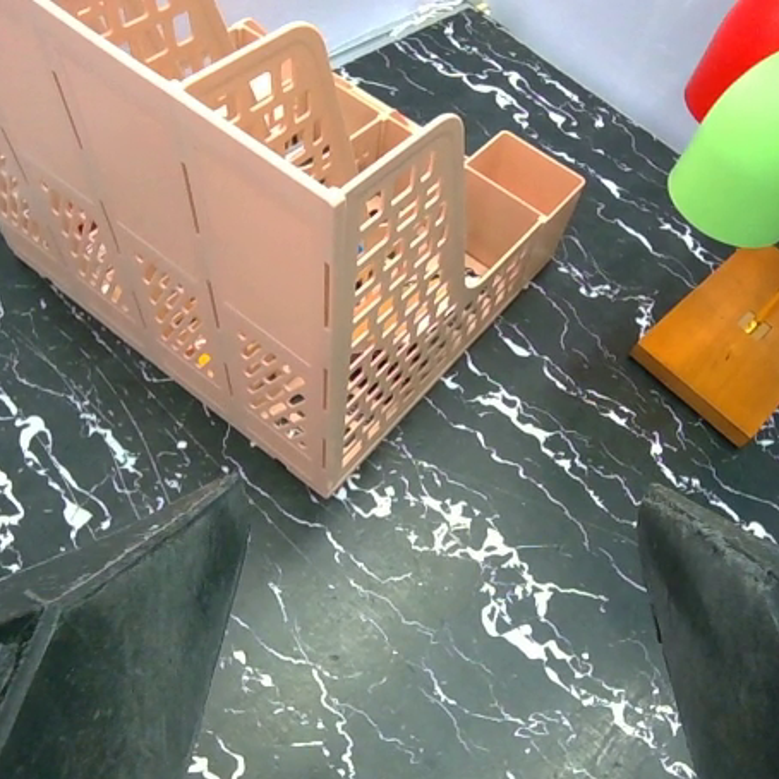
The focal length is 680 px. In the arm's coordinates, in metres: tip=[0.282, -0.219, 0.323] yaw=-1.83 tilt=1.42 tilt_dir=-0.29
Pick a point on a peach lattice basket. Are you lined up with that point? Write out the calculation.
Peach lattice basket: pixel (301, 249)
Spot straight below the gripper: (349, 706)
Error right in the image ~ -0.046 m
Error up in the image ~ 0.135 m
Image right, in the arm's axes = (cos(yaw), sin(yaw)) = (cos(-1.83), sin(-1.83)) = (-0.256, -0.967)
Image up, in the arm's axes = (-sin(yaw), cos(yaw)) = (0.967, -0.256)
Move = error right * image right + error up * image up = -0.046 * (-0.256, -0.967) + 0.135 * (0.967, -0.256) = (0.142, 0.010) m
New position = tip + move = (0.282, -0.219) + (0.142, 0.010) = (0.424, -0.209) m
Distance to move = sqrt(0.142**2 + 0.010**2) = 0.142 m
Lined up (within 0.02 m)? 0.142 >= 0.02, so no
